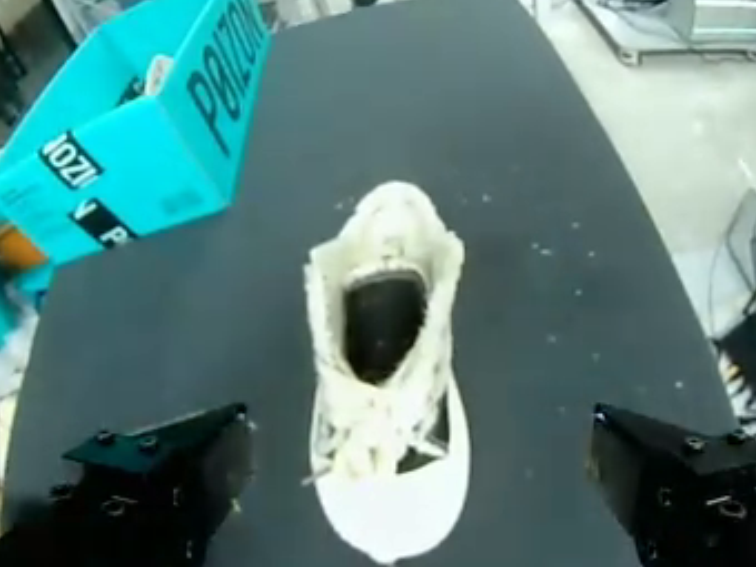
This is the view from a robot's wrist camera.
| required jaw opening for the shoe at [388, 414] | 7 centimeters |
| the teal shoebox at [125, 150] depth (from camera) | 38 centimeters |
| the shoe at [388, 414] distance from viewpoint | 23 centimeters |
